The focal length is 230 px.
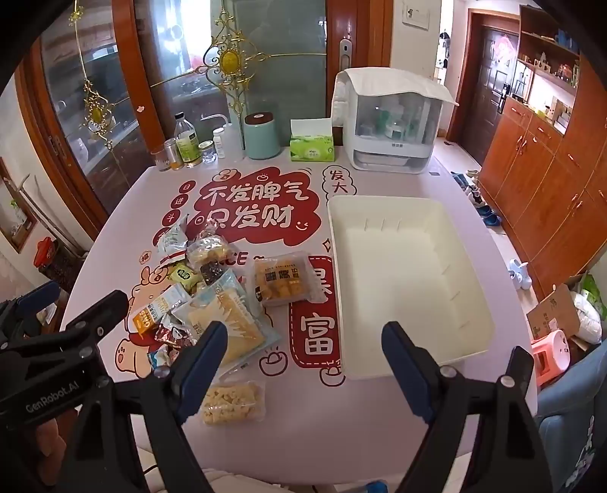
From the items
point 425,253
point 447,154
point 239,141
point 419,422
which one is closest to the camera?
point 419,422

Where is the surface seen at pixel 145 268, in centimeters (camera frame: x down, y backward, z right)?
(1.7, -43.4, -36.0)

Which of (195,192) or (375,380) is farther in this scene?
(195,192)

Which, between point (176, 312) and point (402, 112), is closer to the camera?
point (176, 312)

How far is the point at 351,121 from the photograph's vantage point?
0.50m

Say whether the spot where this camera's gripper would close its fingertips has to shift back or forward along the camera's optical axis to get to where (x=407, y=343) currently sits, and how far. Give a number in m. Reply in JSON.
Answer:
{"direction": "back", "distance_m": 0.037}

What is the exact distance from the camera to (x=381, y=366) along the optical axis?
31.4 cm

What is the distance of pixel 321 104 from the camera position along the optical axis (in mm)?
626

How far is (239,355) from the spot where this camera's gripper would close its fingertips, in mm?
238

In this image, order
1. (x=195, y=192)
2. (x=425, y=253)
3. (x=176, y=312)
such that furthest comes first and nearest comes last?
(x=195, y=192), (x=425, y=253), (x=176, y=312)

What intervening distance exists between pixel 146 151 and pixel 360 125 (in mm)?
1897

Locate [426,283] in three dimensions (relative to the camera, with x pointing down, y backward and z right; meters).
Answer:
(0.043, -0.394, 0.230)

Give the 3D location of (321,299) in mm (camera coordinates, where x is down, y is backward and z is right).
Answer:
(63, -378, 28)

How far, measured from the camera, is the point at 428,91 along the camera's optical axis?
39.4 cm

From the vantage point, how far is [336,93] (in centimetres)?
52.6

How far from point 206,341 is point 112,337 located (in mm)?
441

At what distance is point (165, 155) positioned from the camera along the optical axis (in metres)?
0.64

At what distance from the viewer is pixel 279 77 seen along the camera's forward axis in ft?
1.78

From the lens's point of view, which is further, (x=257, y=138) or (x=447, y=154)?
(x=447, y=154)

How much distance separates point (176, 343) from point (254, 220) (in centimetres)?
30.6

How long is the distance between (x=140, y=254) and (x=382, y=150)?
66.5cm

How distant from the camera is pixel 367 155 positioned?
569mm

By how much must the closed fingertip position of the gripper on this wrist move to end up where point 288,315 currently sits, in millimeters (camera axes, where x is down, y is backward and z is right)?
(53, -243, -27)

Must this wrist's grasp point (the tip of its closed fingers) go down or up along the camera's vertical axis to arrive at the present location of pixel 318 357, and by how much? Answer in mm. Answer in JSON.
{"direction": "down", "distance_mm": 109}

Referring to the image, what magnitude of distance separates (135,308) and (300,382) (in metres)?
0.36

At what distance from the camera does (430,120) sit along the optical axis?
464 millimetres

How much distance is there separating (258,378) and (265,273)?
0.17m
